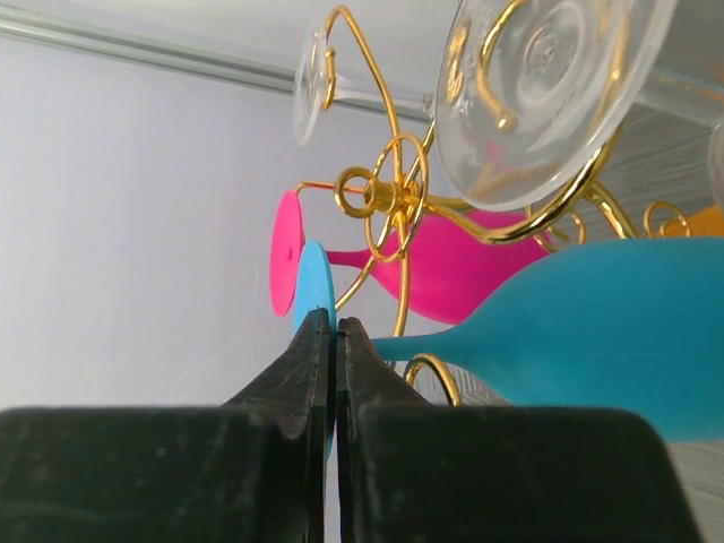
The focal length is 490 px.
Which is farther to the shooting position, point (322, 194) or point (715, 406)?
point (322, 194)

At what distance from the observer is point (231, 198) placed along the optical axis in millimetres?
721

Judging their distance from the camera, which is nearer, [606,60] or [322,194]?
[606,60]

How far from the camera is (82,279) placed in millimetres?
639

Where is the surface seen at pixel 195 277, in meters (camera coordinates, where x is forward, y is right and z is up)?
(0.694, -0.240, -0.009)

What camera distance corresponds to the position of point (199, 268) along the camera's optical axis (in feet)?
2.289

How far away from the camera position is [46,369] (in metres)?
0.618

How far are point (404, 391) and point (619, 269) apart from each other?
0.380 feet

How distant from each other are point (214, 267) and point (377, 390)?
0.656 meters

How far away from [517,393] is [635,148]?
0.410 m

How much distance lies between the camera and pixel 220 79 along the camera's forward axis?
28.43 inches

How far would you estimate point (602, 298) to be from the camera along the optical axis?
16.3 cm

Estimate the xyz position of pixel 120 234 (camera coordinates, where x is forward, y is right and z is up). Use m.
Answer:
(0.661, -0.334, 0.051)

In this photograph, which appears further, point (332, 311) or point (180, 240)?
point (180, 240)

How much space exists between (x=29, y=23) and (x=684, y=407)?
79.6 centimetres

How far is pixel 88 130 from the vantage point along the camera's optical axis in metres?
0.654

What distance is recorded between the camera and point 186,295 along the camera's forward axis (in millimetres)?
688

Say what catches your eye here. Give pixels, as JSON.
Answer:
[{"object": "blue wine glass", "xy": [654, 339]}]
